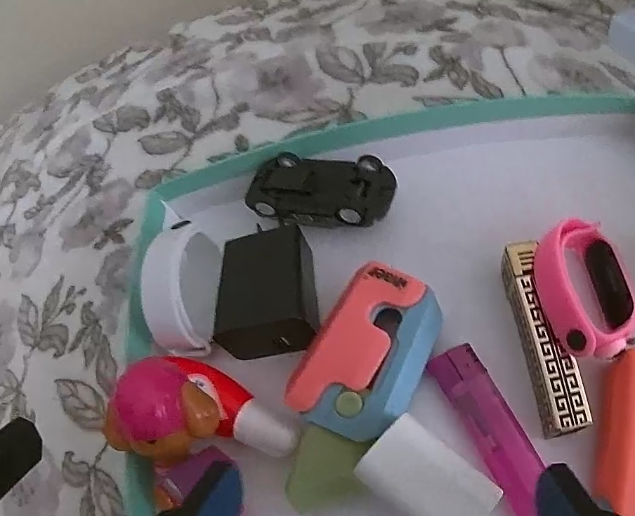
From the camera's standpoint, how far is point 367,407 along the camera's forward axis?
0.15 metres

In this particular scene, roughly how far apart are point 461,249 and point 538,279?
50 millimetres

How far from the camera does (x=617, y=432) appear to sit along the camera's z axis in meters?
0.12

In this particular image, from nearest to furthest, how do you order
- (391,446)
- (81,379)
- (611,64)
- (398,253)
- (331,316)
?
(391,446)
(331,316)
(398,253)
(81,379)
(611,64)

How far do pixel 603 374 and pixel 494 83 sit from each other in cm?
19.9

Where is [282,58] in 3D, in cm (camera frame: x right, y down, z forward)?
(-3.1, -15.3, 30.5)

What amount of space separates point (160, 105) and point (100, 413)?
0.24m

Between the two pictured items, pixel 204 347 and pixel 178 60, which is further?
pixel 178 60

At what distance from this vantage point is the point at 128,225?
10.86 inches

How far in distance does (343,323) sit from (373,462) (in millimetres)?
61

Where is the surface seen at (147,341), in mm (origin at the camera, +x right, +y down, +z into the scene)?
(-84, 37, 198)

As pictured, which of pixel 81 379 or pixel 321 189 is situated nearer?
pixel 321 189

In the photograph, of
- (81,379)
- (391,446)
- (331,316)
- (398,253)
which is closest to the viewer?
(391,446)

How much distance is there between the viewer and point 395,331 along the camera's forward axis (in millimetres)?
164

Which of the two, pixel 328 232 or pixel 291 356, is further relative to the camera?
pixel 328 232

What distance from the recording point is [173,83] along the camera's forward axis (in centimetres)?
36.0

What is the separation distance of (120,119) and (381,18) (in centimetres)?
23.2

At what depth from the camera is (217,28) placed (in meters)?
0.40

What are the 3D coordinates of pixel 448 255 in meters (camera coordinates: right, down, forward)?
(0.060, -0.002, 0.195)

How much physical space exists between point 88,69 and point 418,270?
0.52 m

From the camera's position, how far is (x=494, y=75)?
10.18 inches

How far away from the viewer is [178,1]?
1.465 ft

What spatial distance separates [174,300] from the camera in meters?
0.17
